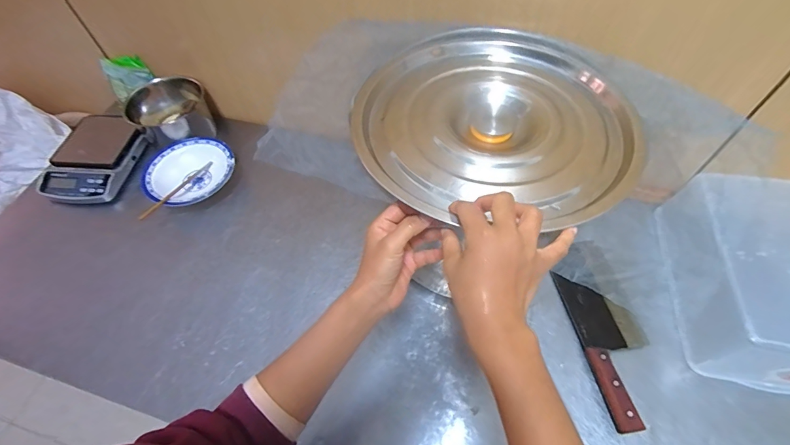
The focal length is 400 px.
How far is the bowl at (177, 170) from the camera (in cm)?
80.2
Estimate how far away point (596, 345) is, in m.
0.59
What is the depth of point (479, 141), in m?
0.44
